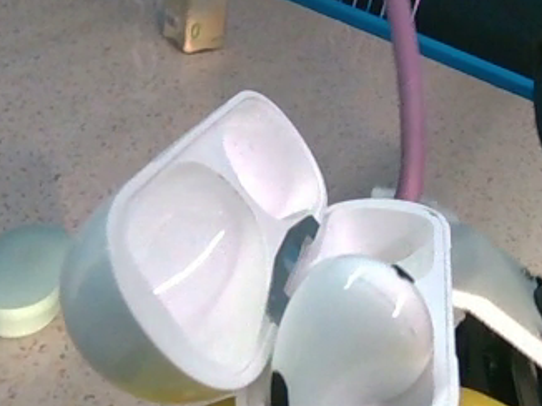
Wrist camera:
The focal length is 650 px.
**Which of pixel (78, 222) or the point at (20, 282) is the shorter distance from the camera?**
The point at (20, 282)

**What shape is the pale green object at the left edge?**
A short, round disc

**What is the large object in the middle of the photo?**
It is an open, hinged white plastic case.

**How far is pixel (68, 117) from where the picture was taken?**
0.470 metres

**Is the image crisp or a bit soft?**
A bit soft and grainy

